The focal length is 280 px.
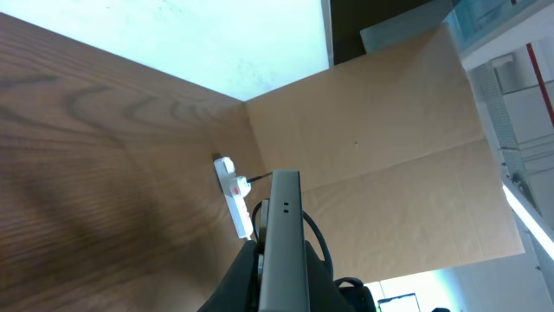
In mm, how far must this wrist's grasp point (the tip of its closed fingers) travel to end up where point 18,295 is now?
288

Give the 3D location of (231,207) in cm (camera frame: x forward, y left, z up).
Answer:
(70.2, 11.9, -12.8)

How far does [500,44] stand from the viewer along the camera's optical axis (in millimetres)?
2180

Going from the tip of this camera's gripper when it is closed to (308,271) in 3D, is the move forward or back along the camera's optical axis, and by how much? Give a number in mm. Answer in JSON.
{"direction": "back", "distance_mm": 24}

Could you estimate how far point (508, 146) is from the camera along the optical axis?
2.997 m

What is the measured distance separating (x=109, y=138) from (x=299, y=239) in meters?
0.411

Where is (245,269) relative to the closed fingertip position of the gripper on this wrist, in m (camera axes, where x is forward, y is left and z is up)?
(-0.023, 0.008, 0.005)

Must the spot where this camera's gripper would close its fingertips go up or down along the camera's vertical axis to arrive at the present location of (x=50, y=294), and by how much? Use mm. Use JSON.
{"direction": "down", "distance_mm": 100}

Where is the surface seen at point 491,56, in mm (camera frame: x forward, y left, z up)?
(2552, -1944, 912)

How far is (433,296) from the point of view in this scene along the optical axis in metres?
3.166

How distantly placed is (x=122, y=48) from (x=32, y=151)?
0.234m

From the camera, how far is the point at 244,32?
1.684ft

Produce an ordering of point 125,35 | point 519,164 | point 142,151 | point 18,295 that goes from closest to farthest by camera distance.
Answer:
point 18,295 < point 125,35 < point 142,151 < point 519,164

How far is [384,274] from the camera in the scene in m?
1.038

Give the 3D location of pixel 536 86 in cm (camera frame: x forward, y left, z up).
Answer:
(254.5, -234.8, 63.9)

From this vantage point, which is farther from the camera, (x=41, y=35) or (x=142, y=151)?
(x=142, y=151)

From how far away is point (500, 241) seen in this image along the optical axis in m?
0.938

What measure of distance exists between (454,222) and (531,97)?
255.1 centimetres

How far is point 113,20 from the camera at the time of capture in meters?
0.380

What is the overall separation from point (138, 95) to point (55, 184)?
237mm

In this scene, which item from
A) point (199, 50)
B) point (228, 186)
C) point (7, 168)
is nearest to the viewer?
point (7, 168)

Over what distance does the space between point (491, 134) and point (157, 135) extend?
370.2 centimetres

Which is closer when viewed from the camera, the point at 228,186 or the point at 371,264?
the point at 228,186

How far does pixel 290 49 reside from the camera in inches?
25.78

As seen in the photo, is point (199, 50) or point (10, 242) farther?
point (199, 50)

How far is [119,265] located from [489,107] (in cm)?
376.3

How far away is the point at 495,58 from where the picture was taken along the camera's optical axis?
2798 millimetres
